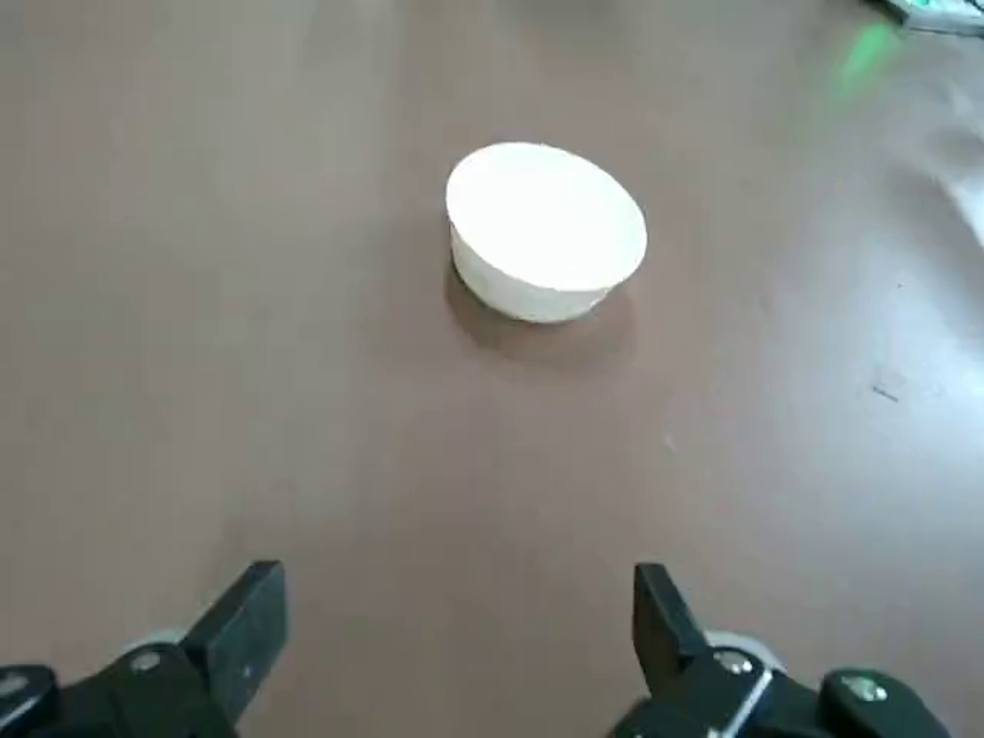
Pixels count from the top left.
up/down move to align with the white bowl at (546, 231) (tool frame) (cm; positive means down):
-11.2
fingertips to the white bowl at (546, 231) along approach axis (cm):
22.1
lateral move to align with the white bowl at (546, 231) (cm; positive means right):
+3.6
